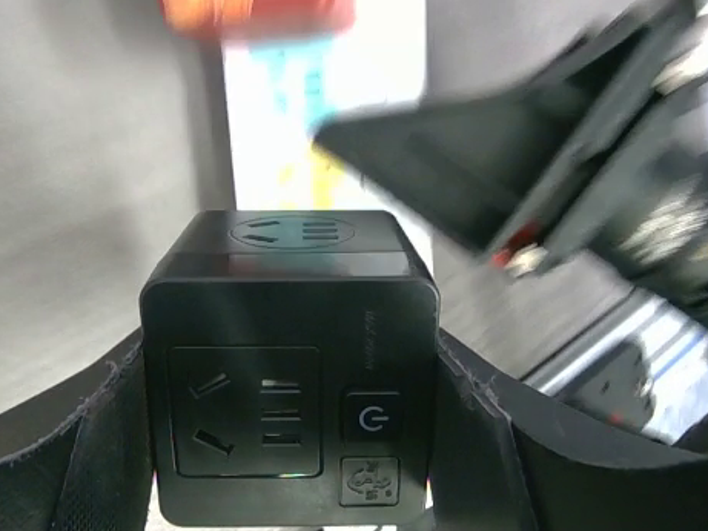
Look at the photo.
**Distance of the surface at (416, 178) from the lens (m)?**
~0.228 meters.

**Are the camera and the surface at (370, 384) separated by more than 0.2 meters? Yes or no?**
No.

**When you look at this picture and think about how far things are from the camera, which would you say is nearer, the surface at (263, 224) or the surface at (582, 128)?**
The surface at (263, 224).

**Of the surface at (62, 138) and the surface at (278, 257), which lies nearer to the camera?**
The surface at (278, 257).

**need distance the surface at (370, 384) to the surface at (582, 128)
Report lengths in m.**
~0.128 meters.

